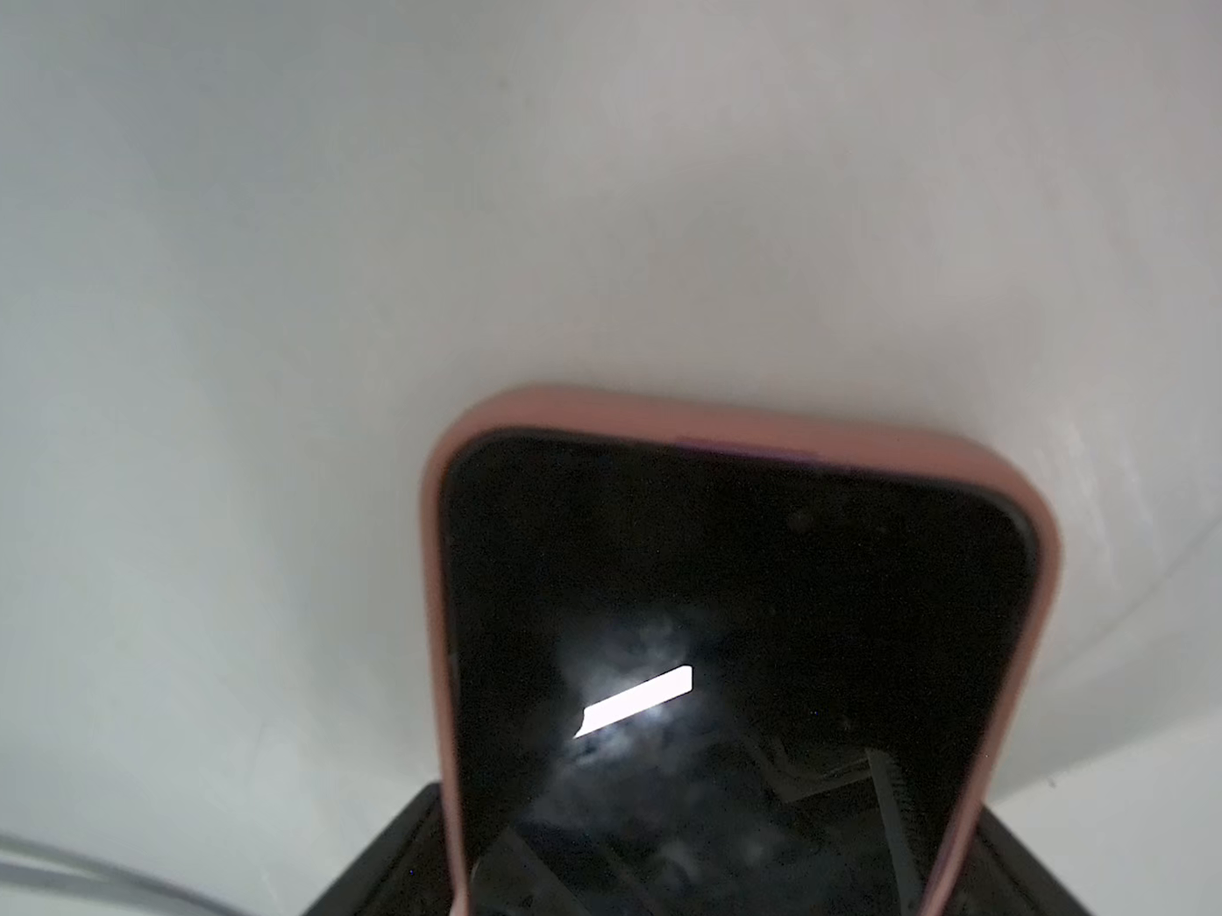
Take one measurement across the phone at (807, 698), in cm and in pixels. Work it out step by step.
True span ≈ 7.7 cm
Endpoints: (435, 698), (1015, 698)
Span in the image = 1015 - 435 = 580 px
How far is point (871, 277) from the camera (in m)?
0.068
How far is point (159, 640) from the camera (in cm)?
9.2
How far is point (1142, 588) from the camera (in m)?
0.081
